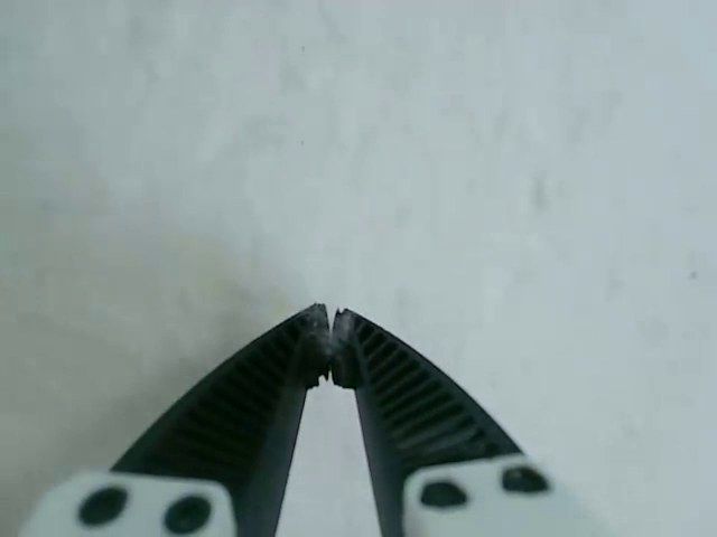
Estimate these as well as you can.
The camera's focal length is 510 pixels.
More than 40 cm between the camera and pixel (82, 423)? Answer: No
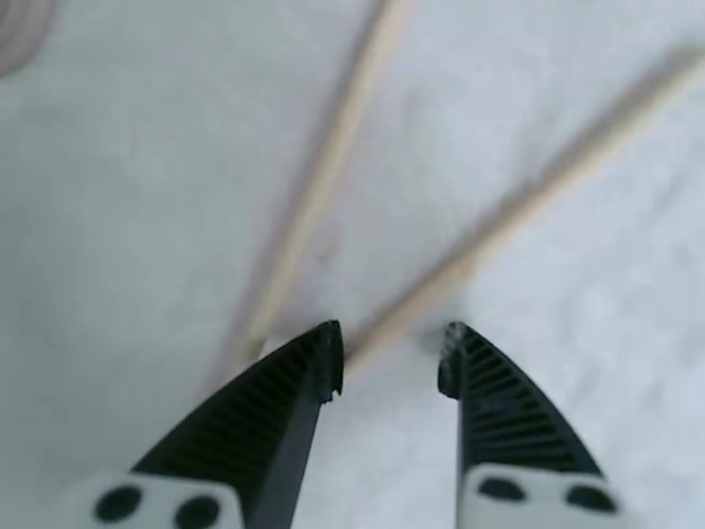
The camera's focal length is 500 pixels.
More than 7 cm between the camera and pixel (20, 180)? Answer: Yes
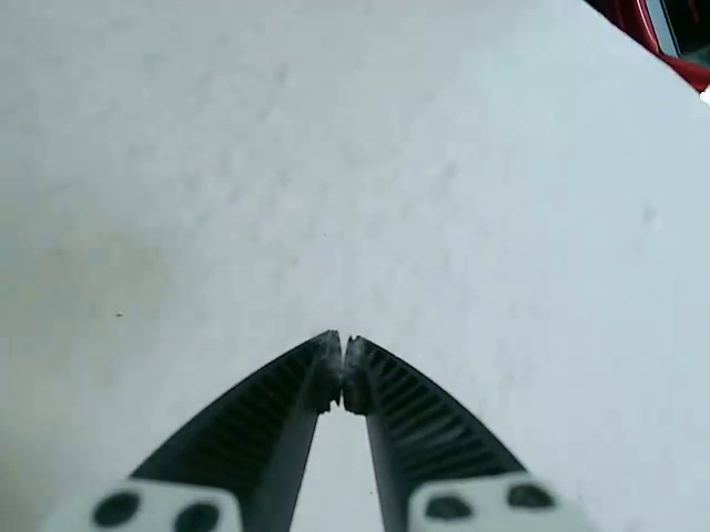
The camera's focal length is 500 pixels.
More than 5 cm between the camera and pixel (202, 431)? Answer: Yes
